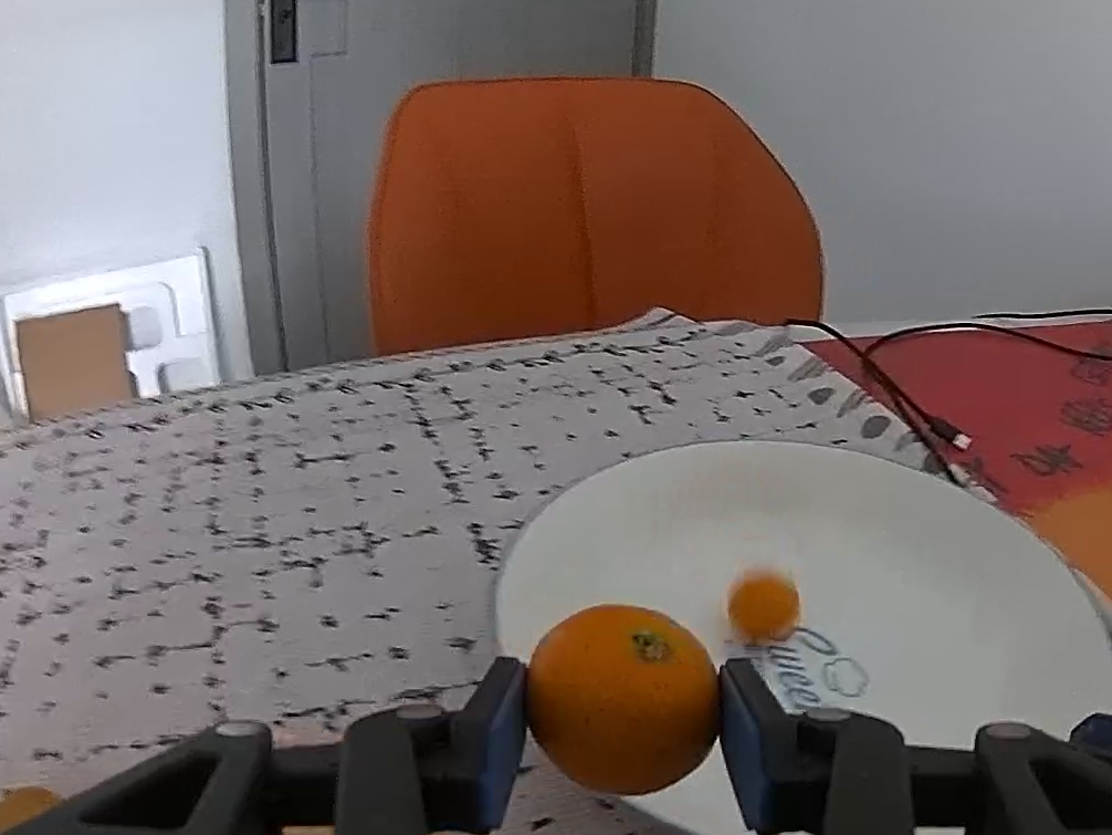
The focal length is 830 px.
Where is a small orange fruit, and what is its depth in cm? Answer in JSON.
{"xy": [620, 689], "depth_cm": 13.6}
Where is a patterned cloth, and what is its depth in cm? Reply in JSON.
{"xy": [42, 604], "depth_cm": 27.0}
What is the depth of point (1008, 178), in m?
0.89
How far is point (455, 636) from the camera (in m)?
0.28
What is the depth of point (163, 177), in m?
1.32
